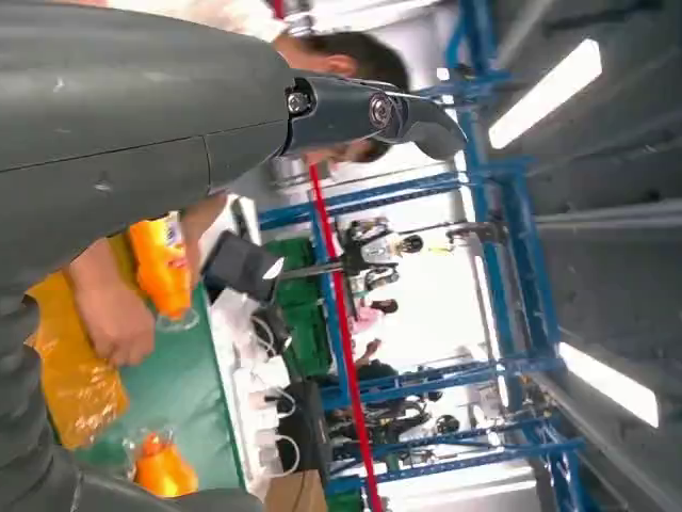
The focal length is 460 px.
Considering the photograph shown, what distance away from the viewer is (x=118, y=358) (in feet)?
1.743

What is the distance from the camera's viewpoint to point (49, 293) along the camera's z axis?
47.4cm

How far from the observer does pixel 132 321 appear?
1.755 feet

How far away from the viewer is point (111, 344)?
51.3 cm

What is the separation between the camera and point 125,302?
1.750ft
